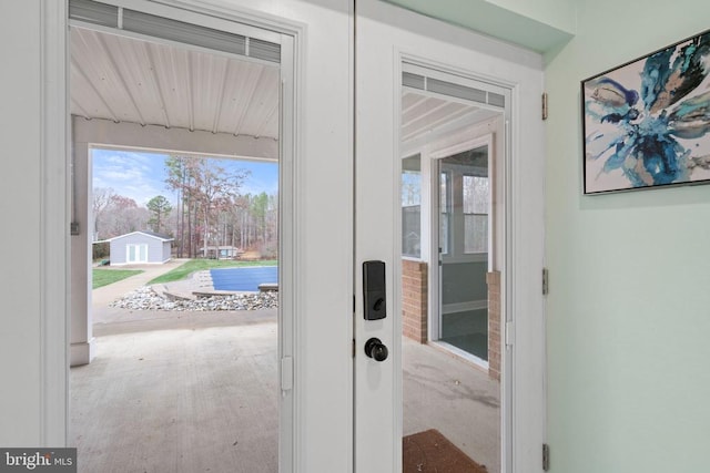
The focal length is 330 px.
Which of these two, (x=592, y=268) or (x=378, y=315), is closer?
(x=378, y=315)

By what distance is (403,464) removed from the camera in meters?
1.29

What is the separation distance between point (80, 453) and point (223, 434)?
0.38 metres

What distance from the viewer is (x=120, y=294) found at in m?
1.01

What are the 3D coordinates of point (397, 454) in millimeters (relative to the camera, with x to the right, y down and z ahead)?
(160, 819, 1253)

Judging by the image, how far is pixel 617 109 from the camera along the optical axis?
51.8 inches

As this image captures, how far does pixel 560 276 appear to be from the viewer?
153 centimetres

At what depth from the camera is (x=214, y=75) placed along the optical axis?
109cm

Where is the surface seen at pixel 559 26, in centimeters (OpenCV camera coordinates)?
(87, -90, 142)

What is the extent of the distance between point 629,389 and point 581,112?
1.14 metres

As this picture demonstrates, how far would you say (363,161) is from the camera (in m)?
1.21

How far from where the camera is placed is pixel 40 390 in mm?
862

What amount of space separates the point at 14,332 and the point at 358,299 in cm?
94

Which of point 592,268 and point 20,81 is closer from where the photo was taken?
point 20,81

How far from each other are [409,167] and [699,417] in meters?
1.31

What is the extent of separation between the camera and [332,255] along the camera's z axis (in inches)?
45.7

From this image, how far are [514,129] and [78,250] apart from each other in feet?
5.56

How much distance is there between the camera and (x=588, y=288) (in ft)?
4.70

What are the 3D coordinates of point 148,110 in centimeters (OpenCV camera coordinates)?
(-62, -38, 101)

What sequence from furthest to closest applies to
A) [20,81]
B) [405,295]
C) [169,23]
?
[405,295] → [169,23] → [20,81]

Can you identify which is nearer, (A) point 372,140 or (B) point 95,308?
(B) point 95,308

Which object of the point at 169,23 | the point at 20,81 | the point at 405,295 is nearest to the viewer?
the point at 20,81

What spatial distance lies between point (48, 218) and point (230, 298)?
0.53m
